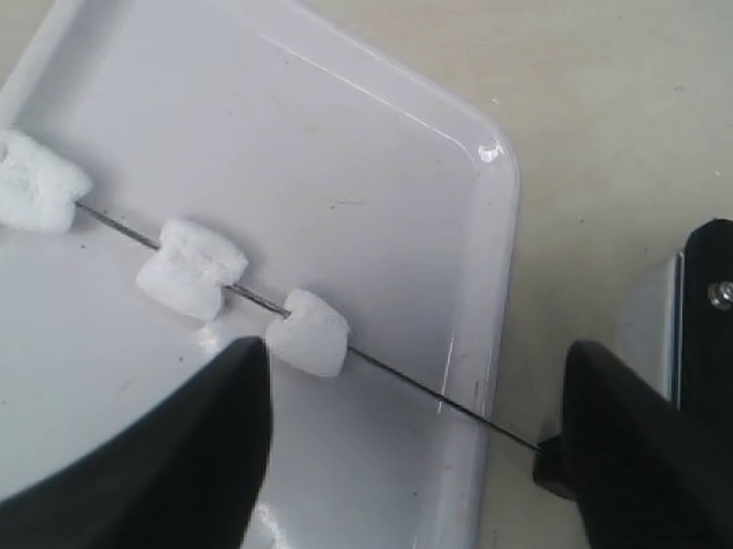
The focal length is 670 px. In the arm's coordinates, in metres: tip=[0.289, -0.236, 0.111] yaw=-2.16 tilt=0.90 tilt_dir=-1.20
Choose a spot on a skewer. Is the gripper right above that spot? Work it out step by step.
Skewer: at (415, 385)
Where the gripper would land: (195, 409)
Error right in the picture ≈ 0.081 m
Error up in the picture ≈ 0.011 m
Picture right, in the arm's axes = (cos(yaw), sin(yaw)) = (cos(-2.16), sin(-2.16)) = (-0.556, -0.831)
Picture up, in the arm's axes = (-sin(yaw), cos(yaw)) = (0.831, -0.556)
Move = error right * picture right + error up * picture up = 0.081 * (-0.556, -0.831) + 0.011 * (0.831, -0.556) = (-0.036, -0.073) m
Goal = tip + move = (0.289, -0.236) + (-0.036, -0.073) = (0.253, -0.309) m
Length of the move = sqrt((-0.036)^2 + (-0.073)^2) = 0.081 m
Lined up (within 0.02 m)? 0.081 >= 0.02, so no
